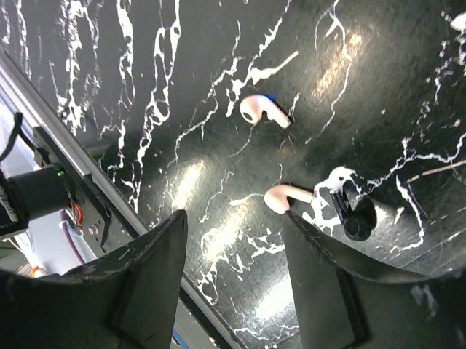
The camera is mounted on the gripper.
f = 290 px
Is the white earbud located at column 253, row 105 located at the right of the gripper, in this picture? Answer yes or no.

yes

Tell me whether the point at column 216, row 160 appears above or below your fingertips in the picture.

above

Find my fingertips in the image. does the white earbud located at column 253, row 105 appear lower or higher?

higher

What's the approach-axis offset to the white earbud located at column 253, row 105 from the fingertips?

6.1 cm

